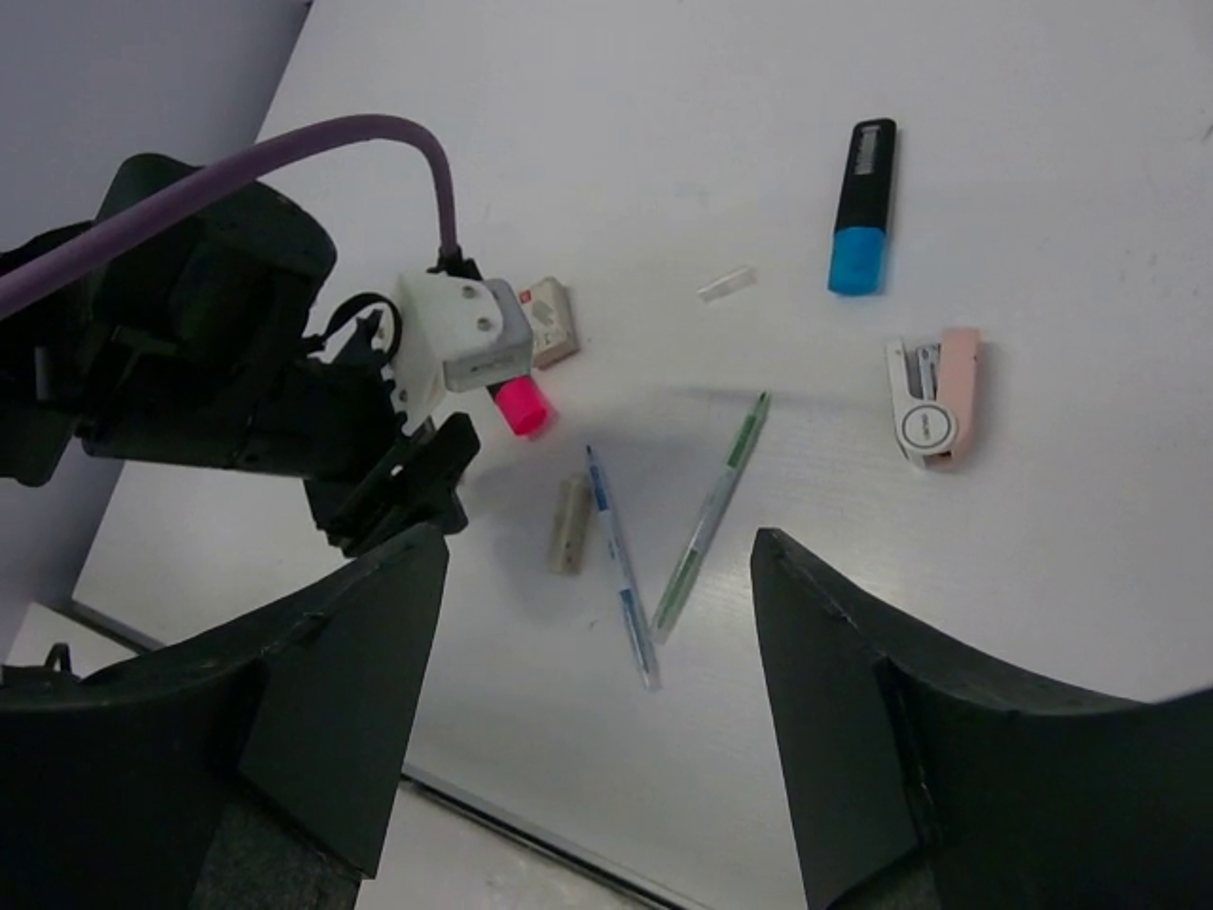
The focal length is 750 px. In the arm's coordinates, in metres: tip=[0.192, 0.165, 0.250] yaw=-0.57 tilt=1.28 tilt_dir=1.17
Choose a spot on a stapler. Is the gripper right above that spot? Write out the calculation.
Stapler: at (933, 378)
Spot straight below the gripper: (869, 652)
Error right in the image ≈ 0.047 m
Error up in the image ≈ 0.119 m
Image right, in the arm's axes = (cos(yaw), sin(yaw)) = (cos(-0.57), sin(-0.57)) = (0.842, -0.540)
Image up, in the arm's axes = (-sin(yaw), cos(yaw)) = (0.540, 0.842)
Move = error right × image right + error up × image up = 0.047 × (0.842, -0.540) + 0.119 × (0.540, 0.842) = (0.104, 0.075) m
New position = tip + move = (0.192, 0.165) + (0.104, 0.075) = (0.296, 0.240) m
Distance to move = √(0.104² + 0.075²) = 0.128 m
Lined up (within 0.02 m)? 0.128 ≥ 0.02, so no
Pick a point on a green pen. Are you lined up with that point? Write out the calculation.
Green pen: at (679, 586)
Spot straight below the gripper: (869, 652)
Error right in the image ≈ -0.094 m
Error up in the image ≈ 0.037 m
Image right, in the arm's axes = (cos(yaw), sin(yaw)) = (cos(-0.57), sin(-0.57)) = (0.842, -0.540)
Image up, in the arm's axes = (-sin(yaw), cos(yaw)) = (0.540, 0.842)
Move = error right × image right + error up × image up = -0.094 × (0.842, -0.540) + 0.037 × (0.540, 0.842) = (-0.059, 0.082) m
New position = tip + move = (0.192, 0.165) + (-0.059, 0.082) = (0.133, 0.247) m
Distance to move = √((-0.059)² + 0.082²) = 0.101 m
Lined up (within 0.02 m)? 0.101 ≥ 0.02, so no
